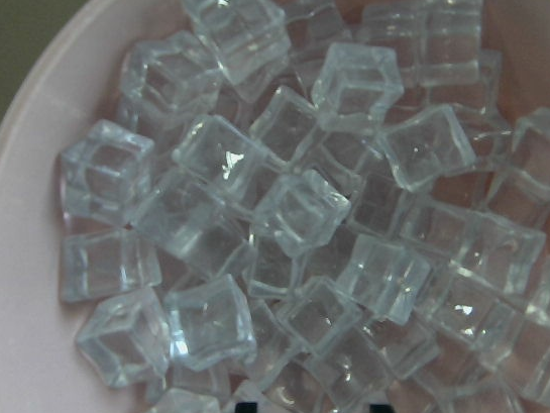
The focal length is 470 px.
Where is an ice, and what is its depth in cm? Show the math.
Position in the image: (124, 339)
Edge pixels: (112, 297), (135, 382)
Size in the image = √((135 − 112)² + (382 − 297)²) = 88 px
Actual size ≈ 2.9 cm
Distance from the camera = focal length × actual size / size in the image = 470 × 2.9 / 88 = 15.5 cm
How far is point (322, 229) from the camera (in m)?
0.164
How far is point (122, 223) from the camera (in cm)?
15.0
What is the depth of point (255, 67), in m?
0.149
